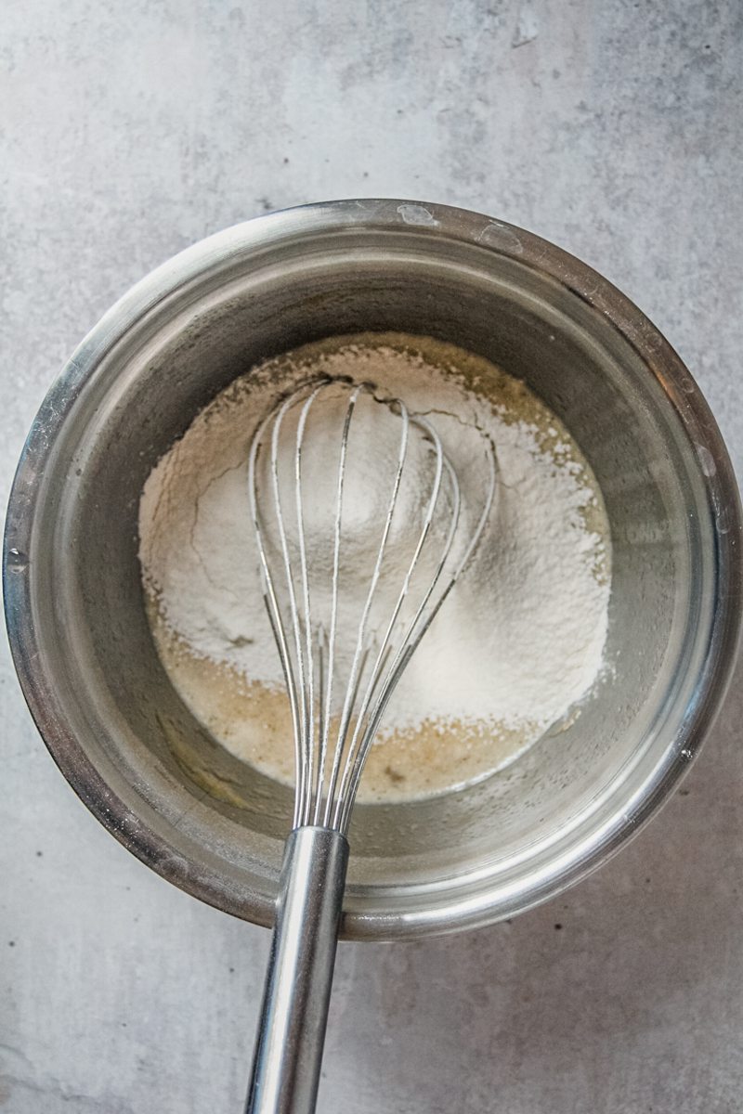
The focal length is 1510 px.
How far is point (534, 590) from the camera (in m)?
0.474
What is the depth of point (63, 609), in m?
0.432
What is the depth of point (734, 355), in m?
0.496
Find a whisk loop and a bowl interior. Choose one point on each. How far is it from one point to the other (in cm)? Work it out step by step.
Whisk loop: pixel (299, 606), depth ≈ 47.9 cm
Bowl interior: pixel (138, 690), depth ≈ 46.1 cm
Difference across the image ≈ 5.4 cm
Depth difference = 47.9 - 46.1 = 1.8 cm
Straight-line distance = sqrt(difference across the image^2 + depth difference^2) = sqrt(5.4^2 + 1.8^2) = 5.7 cm
